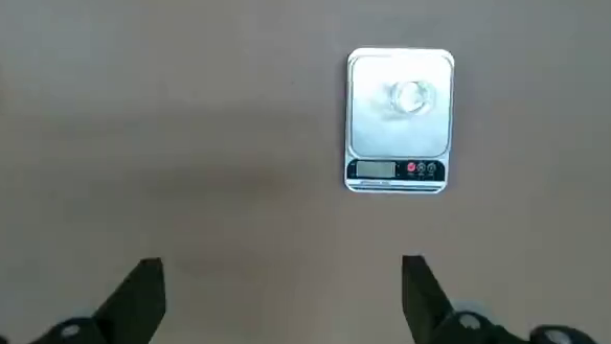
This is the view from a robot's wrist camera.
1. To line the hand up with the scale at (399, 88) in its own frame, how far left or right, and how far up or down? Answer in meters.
Right: 0.13 m and up: 0.05 m.
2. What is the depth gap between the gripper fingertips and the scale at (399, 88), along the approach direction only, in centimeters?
Approx. 40 cm.
